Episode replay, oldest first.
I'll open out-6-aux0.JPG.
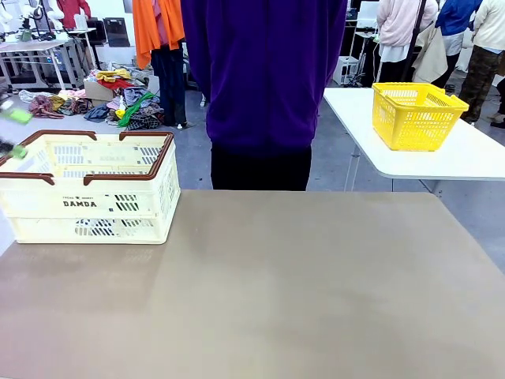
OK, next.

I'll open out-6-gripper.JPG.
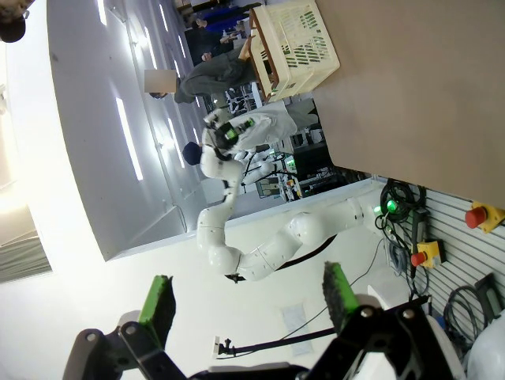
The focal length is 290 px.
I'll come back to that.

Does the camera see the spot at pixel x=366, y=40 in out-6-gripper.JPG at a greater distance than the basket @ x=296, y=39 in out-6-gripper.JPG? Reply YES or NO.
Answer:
NO.
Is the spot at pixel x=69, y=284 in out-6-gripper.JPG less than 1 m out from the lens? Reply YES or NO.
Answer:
NO.
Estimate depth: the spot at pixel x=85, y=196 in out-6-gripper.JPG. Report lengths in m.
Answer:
Roughly 2.20 m.
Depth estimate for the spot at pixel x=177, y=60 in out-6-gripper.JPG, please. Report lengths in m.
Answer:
Roughly 6.07 m.
